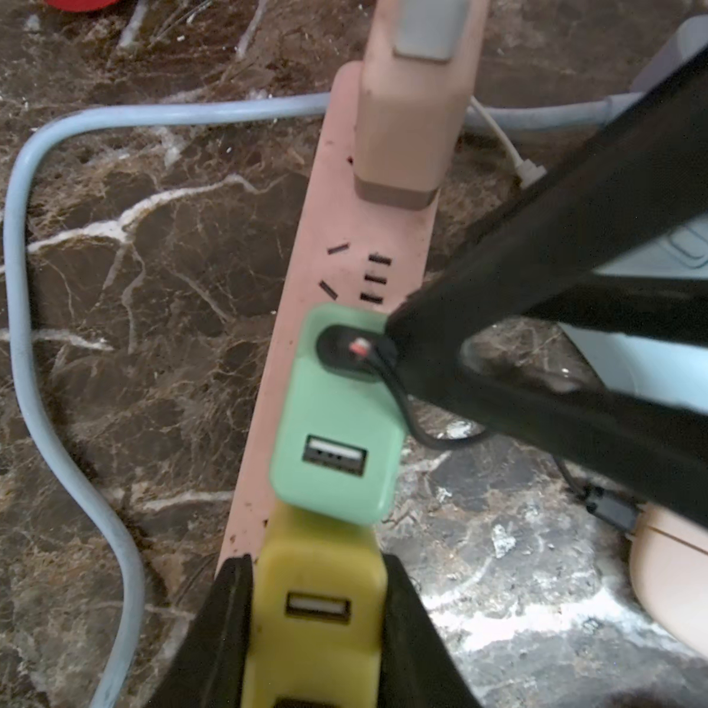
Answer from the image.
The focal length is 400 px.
> Gripper needs to go left or right to reach the pink power strip @ <365, 263>?
Right!
> Left/right offset of the black plug @ <346, 358> with respect to the end effector?
Approximately 0.7 centimetres right.
> Could you tell me the side and height adjustment to line the gripper up with the green adapter @ <334, 428>?
That's 0.6 centimetres right and 3.8 centimetres up.
> Where is the yellow adapter @ <312, 650> left-right relative to the gripper fingers, and how far?
Just about 0.1 centimetres right.
> What's the distance from my viewpoint to the green adapter @ <334, 428>?
About 8.2 centimetres from the camera.
> What's the along-axis gap between the gripper tips and the black plug @ <346, 358>?
About 0.7 centimetres.
> In the eye-in-hand camera, how far vertically is the black plug @ <346, 358> from the gripper's approach line?
Moving 5.2 centimetres up aligns it.
